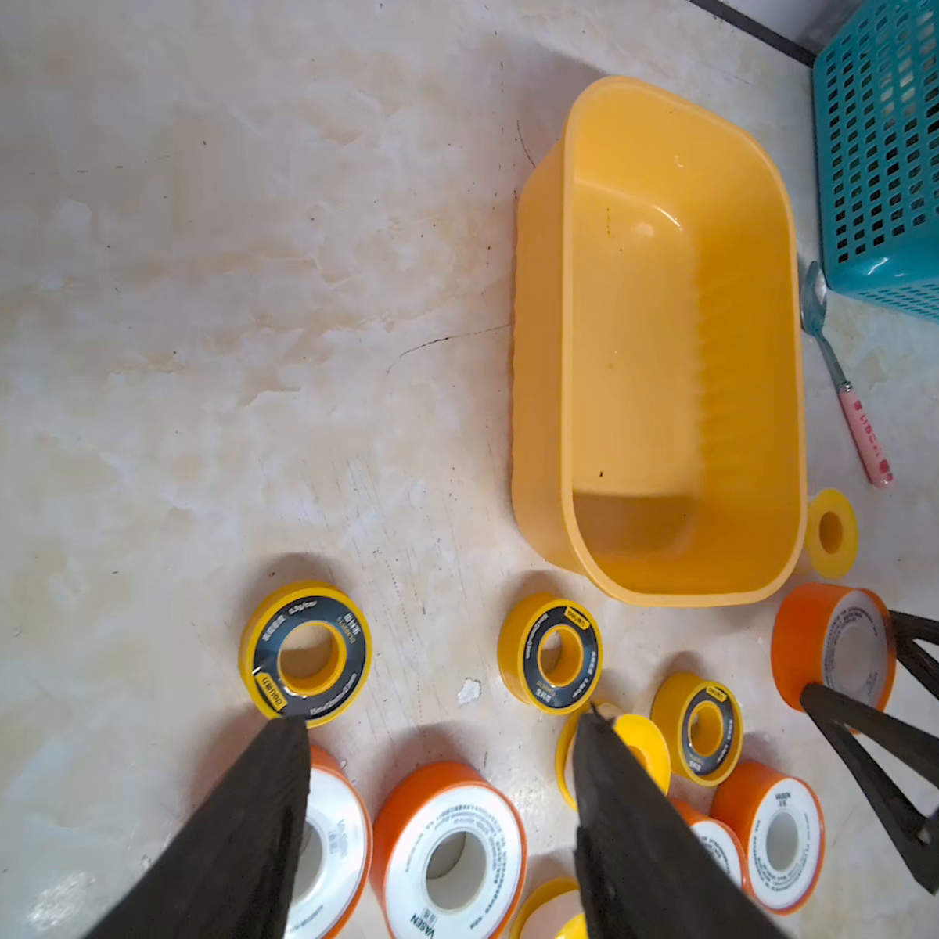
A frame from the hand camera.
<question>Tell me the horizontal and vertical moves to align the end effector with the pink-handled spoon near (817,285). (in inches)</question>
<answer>Right 11.4 in, up 0.7 in.</answer>
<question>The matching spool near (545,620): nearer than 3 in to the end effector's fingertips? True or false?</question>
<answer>False.</answer>
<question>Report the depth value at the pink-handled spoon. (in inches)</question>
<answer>15.4 in.</answer>
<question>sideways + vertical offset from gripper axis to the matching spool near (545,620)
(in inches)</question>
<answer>Right 2.4 in, down 4.0 in.</answer>
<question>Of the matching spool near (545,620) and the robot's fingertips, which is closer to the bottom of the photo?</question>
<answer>The robot's fingertips.</answer>
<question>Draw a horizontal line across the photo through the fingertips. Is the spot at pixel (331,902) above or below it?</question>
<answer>Below.</answer>
